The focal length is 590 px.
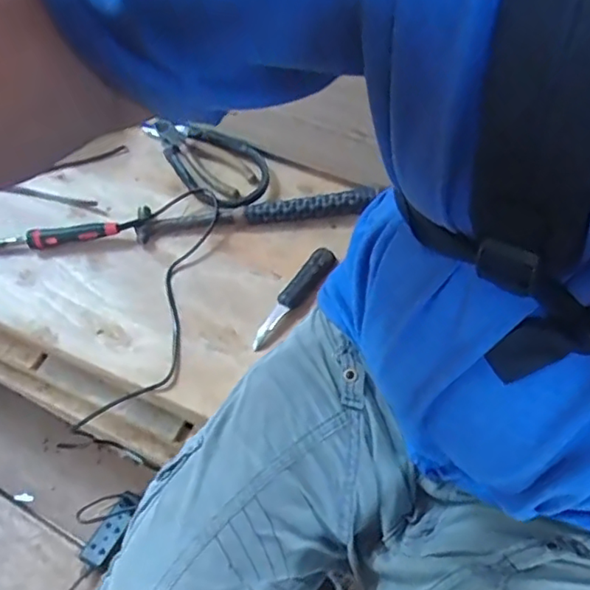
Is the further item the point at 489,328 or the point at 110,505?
the point at 110,505

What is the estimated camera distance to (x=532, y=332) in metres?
0.304

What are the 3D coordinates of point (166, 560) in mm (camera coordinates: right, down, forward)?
(-91, 188, 417)

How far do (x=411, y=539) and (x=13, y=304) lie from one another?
516 mm

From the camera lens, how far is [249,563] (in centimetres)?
42.6

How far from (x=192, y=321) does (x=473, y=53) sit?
1.657 feet

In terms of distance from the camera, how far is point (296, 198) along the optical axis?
0.727 meters

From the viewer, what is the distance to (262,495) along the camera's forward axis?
0.436 m

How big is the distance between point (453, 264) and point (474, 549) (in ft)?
0.751

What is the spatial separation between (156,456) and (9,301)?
10.16 inches

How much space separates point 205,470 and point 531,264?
0.287m

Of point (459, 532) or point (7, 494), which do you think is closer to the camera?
point (459, 532)

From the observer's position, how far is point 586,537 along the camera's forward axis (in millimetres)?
396

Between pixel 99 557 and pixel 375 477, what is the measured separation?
538 mm

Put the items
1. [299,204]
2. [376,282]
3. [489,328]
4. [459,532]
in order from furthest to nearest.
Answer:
[299,204], [459,532], [376,282], [489,328]

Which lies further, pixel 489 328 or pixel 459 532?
pixel 459 532

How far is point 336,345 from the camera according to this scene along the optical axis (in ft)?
1.584

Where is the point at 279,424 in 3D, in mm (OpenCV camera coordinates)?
(-12, 100, 454)

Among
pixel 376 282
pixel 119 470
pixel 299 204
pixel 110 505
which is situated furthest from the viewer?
pixel 119 470

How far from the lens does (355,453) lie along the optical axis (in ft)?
1.504

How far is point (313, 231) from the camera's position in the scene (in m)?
0.726

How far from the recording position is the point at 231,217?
0.726 meters

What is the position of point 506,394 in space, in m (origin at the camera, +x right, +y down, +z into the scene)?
(0.121, 0.057, 0.337)
